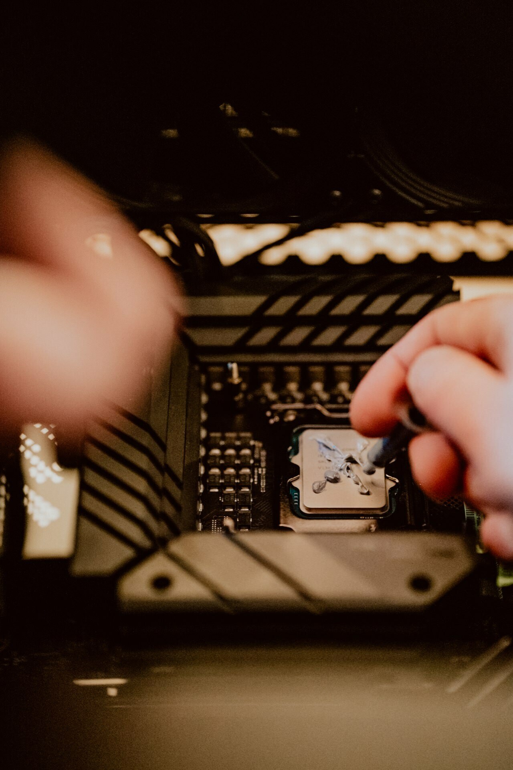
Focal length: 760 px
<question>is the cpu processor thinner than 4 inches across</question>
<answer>Yes.</answer>
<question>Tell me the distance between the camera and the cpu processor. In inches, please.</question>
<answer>11.0</answer>
